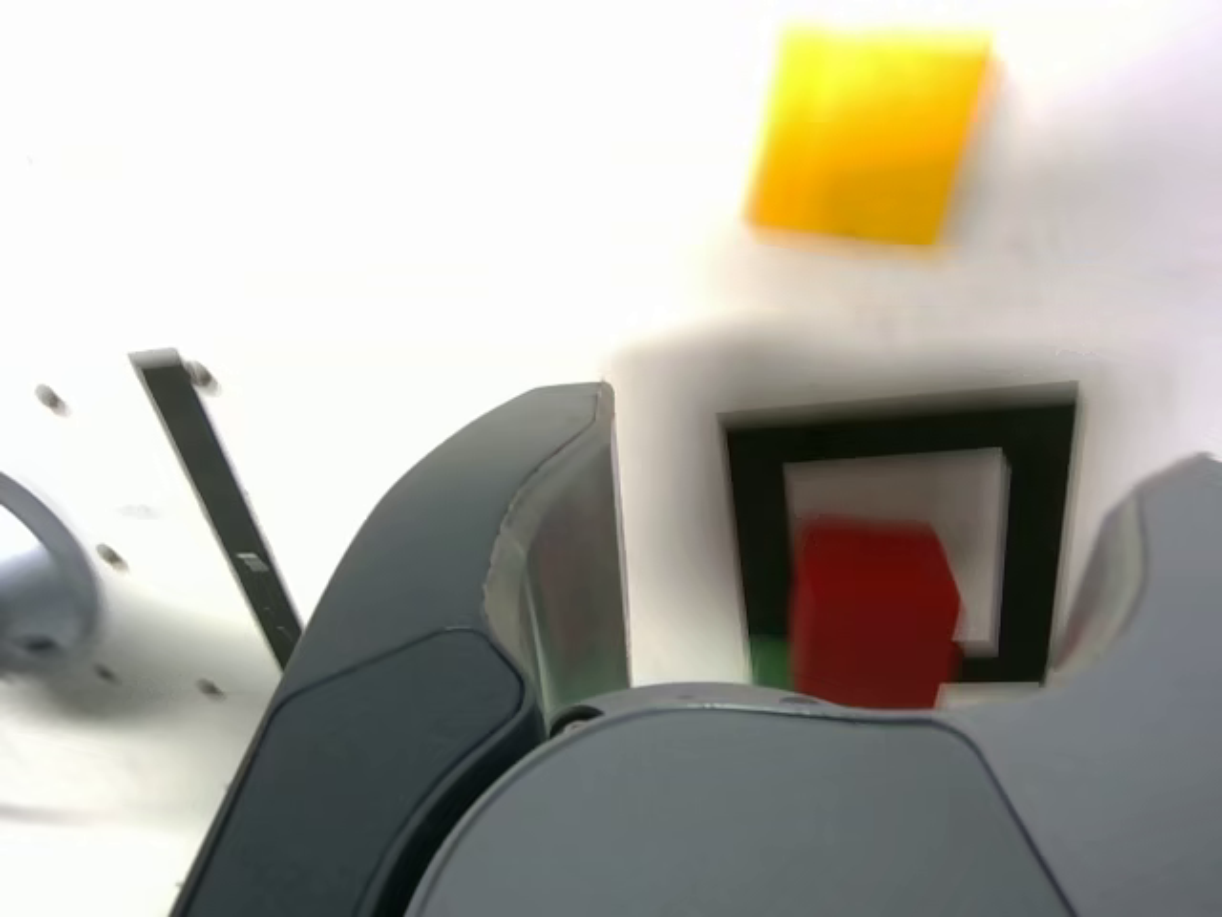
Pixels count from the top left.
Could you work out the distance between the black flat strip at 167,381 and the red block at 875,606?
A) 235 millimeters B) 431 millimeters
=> A)
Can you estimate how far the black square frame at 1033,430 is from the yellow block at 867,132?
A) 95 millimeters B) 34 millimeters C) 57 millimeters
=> A)
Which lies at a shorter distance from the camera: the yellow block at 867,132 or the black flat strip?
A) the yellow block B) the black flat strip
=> A)
